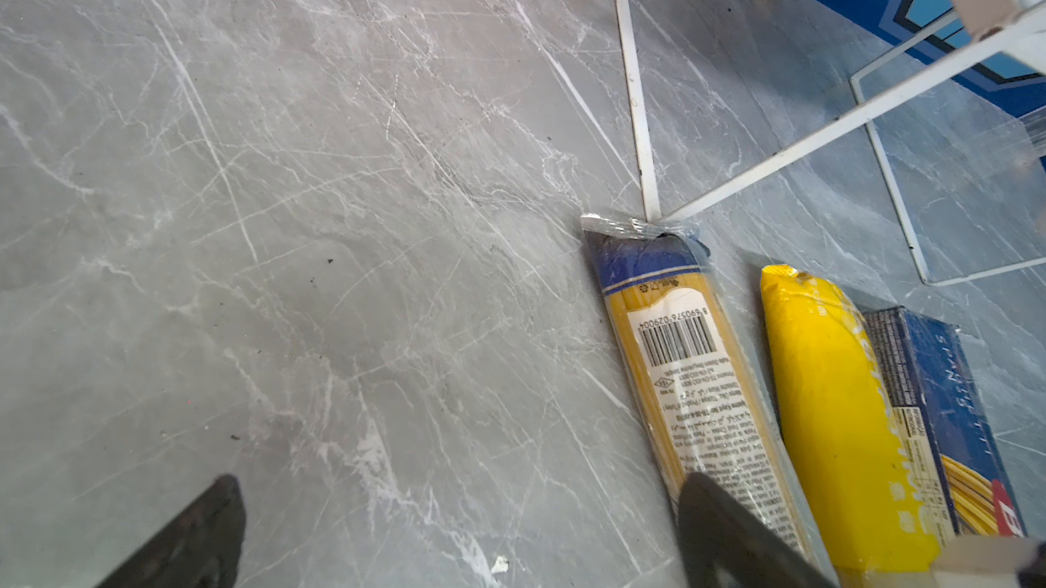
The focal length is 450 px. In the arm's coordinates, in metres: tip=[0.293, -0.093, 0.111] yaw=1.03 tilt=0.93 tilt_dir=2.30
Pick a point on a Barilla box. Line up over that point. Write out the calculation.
Barilla box: at (961, 479)
Where the gripper would land: (367, 480)
Error right in the image ≈ 0.324 m
Error up in the image ≈ -0.005 m
Image right, in the arm's axes = (cos(yaw), sin(yaw)) = (cos(1.03), sin(1.03)) = (0.515, 0.857)
Image up, in the arm's axes = (-sin(yaw), cos(yaw)) = (-0.857, 0.515)
Move = error right · image right + error up · image up = 0.324 · (0.515, 0.857) + (-0.005) · (-0.857, 0.515) = (0.171, 0.275) m
New position = tip + move = (0.293, -0.093) + (0.171, 0.275) = (0.464, 0.182) m
Length of the move = √(0.171² + 0.275²) = 0.324 m
Lined up before moving (within 0.02 m)? 0.324 ≥ 0.02, so no
